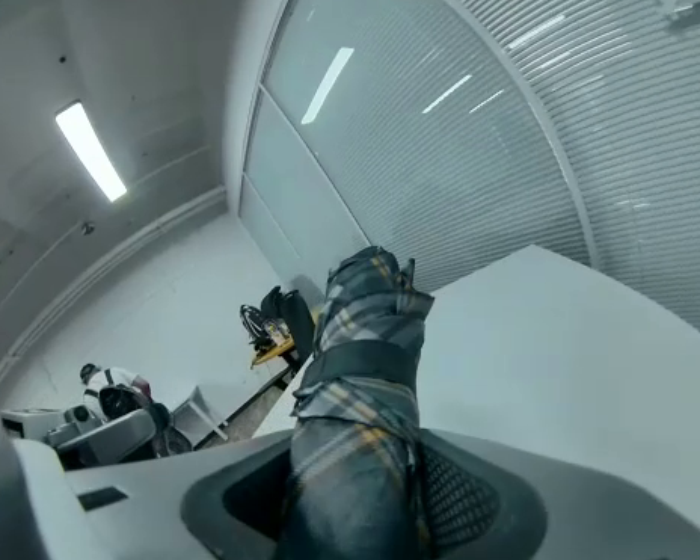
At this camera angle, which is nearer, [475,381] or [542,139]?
[475,381]

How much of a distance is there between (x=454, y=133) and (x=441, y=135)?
0.055m

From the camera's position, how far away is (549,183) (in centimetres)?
55.7

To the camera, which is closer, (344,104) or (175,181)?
(344,104)

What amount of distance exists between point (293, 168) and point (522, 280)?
1534 mm

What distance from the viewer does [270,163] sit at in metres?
1.690

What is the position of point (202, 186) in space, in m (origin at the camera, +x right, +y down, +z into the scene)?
(-1.987, -1.300, 2.775)

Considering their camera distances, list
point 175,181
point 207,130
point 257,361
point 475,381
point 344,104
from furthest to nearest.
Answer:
point 175,181, point 207,130, point 257,361, point 344,104, point 475,381

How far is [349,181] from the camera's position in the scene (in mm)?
1231

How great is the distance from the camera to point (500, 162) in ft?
2.135

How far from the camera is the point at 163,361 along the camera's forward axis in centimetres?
230.2

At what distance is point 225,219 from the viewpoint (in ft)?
9.504

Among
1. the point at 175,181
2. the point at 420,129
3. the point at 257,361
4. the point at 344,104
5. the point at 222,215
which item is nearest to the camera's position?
the point at 420,129

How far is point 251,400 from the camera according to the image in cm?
265.5

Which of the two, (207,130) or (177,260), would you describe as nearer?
(207,130)

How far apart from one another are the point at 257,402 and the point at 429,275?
8.916 ft

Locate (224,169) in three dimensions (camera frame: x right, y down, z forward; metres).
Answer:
(-1.410, -1.255, 2.328)

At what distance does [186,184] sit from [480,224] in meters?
3.361

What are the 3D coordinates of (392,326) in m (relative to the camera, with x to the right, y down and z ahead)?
(0.021, 0.023, 0.109)

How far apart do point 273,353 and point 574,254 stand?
169.0 centimetres

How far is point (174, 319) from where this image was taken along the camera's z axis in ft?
8.054

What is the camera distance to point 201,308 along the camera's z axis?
102.80 inches

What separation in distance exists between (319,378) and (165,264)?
3.372 meters
